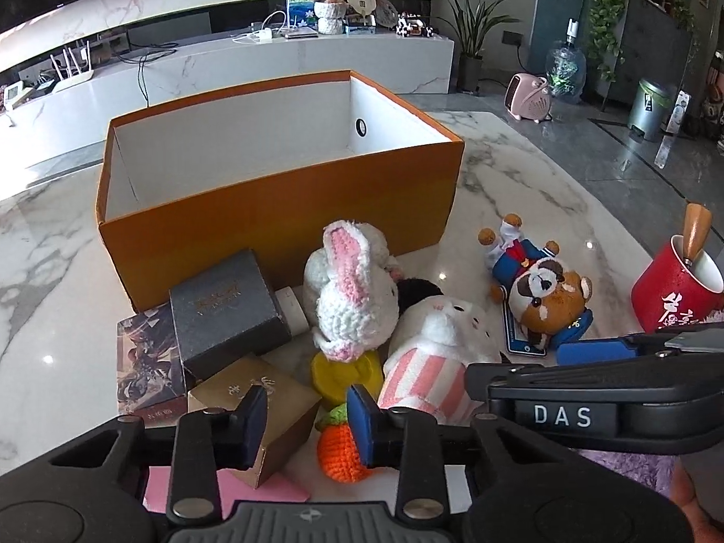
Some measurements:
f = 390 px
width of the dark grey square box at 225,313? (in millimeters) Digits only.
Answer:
73
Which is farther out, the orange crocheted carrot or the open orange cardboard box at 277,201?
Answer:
open orange cardboard box
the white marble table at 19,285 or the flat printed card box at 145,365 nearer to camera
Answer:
flat printed card box
